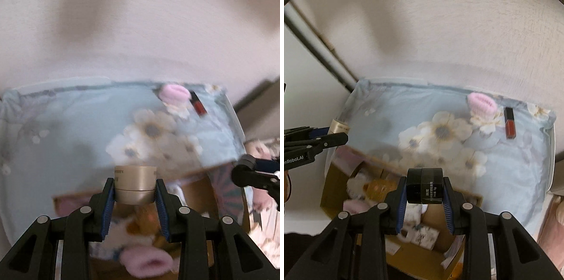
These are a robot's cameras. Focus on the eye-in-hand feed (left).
<question>Okay, the small gold cosmetic jar at (135, 184) versus the lipstick at (198, 104): which one's closer to the camera?</question>
<answer>The small gold cosmetic jar</answer>
<question>What would you say the width of the small gold cosmetic jar at (135, 184) is?</question>
<answer>0.031 m</answer>
<question>How far from the camera would you say the open cardboard box at (203, 190) is?</question>
<answer>0.311 m</answer>
